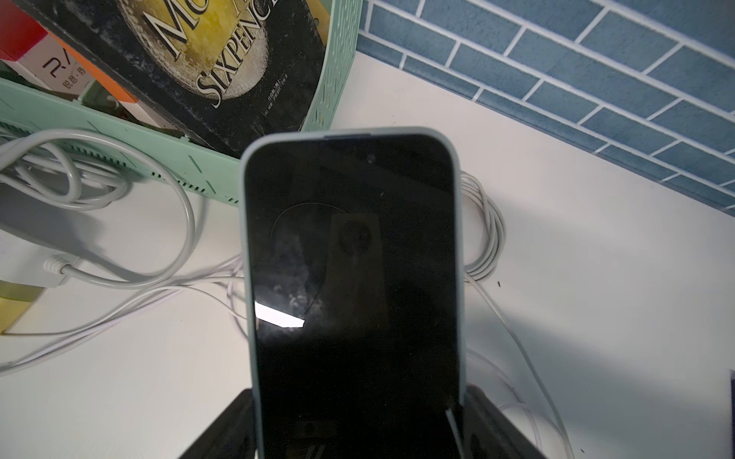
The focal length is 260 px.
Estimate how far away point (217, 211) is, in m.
0.270
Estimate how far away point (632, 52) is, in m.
0.295
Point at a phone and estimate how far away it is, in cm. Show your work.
Position in the image: (350, 198)
Edge pixels: (245, 298), (462, 292)
Size in pixels = √((462 - 245)² + (298 - 292)²) = 217 px
Physical size ≈ 6.8 cm
Depth = focal length · physical size / size in pixels = 260 · 6.8 / 217 = 8.1 cm
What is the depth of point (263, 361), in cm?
8.0
